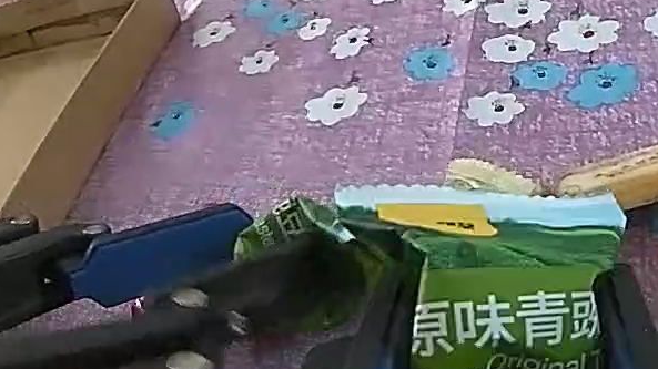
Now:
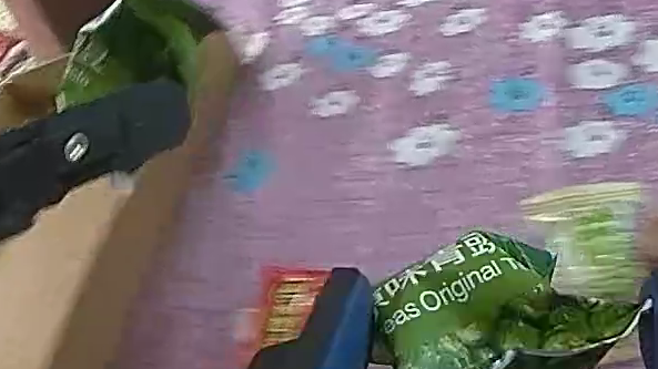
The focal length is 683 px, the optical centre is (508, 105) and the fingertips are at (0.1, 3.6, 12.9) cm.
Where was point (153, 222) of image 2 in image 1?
[77, 164]
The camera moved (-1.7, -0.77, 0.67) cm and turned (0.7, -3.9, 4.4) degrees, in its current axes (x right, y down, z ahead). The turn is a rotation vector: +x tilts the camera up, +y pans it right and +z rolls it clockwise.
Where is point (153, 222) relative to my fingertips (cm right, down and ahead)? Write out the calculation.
Same point in image 1: (77, 164)
Lens distortion: large, but it mostly cancels out here
With the camera's turn undone = (77, 164) rotated by (-0.7, 3.9, -4.4) degrees = (145, 200)
Parallax in y = 200 - 222 = -22 px
Pixels from centre = 200 - 105 = 95 px
Depth = (focal length × move down - pixels from centre × move ahead) / parallax = (683 × (-0.77) - 95 × 0.67) / (-22) = (-525.91 - 63.65) / (-22) = -589.56 / (-22) = 26.8 cm
Right of the camera ≈ -15.6 cm
Down from the camera ≈ 5.1 cm
Offset = (right, down, depth) - fingertips = (-15.6, 5.1, 26.8) - (0.1, 3.6, 12.9) = (-15.7, 1.5, 13.9) cm
Is that point where the fingertips would close? no
